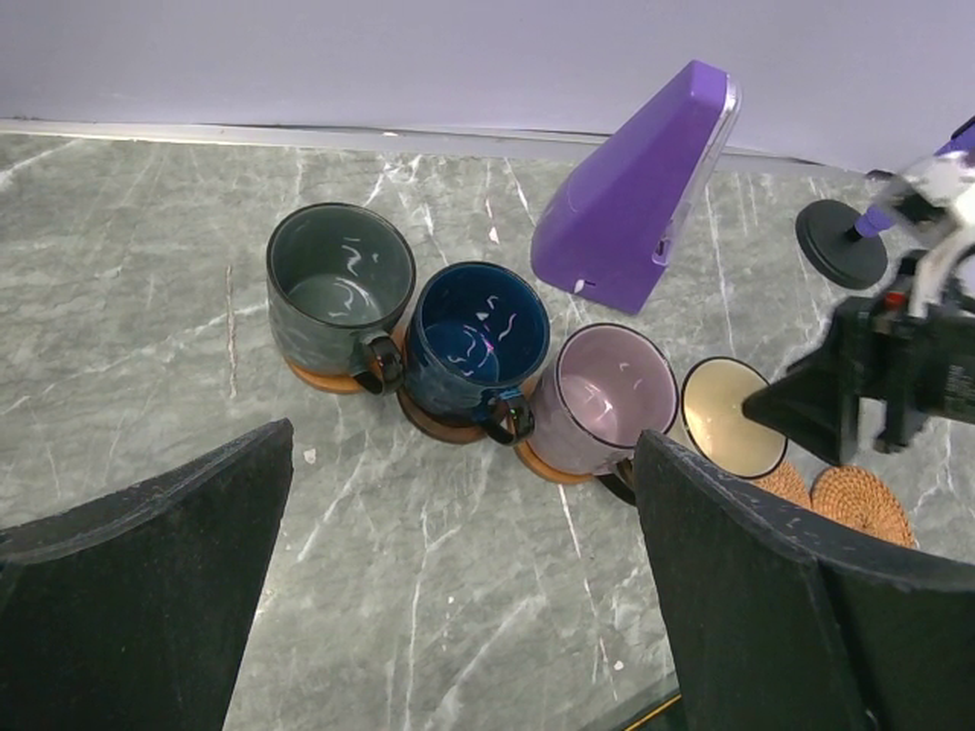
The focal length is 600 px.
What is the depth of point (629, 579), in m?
0.440
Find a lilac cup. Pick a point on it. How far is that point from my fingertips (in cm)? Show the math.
Where the fingertips would meet: pixel (461, 440), depth: about 14.9 cm
Lilac cup: pixel (607, 389), depth: about 45.3 cm
Ahead = object depth - fingertip depth = 45.3 - 14.9 = 30.4 cm
Right of the fingertips: about 9.8 cm
Down from the fingertips: about -0.3 cm
Straight-line distance = sqrt(ahead^2 + right^2 + down^2) = sqrt(30.4^2 + 9.8^2 + (-0.3)^2) = 31.9 cm
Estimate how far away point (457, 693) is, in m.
0.374
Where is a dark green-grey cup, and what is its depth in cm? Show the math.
Position in the image: (340, 262)
Opposite edges: (327, 376), (349, 204)
Size in pixels = sqrt((349 - 327)^2 + (376 - 204)^2) = 173 px
Physical size: about 11.5 cm
Distance = focal length * physical size / size in pixels = 600 * 11.5 / 173 = 39.9 cm
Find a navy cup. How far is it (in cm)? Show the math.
Position in the image: (479, 323)
Opposite edges: (462, 426), (491, 264)
Size in pixels = sqrt((491 - 462)^2 + (426 - 264)^2) = 165 px
Physical size: about 11.7 cm
Distance = focal length * physical size / size in pixels = 600 * 11.7 / 165 = 42.5 cm
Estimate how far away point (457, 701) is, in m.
0.372
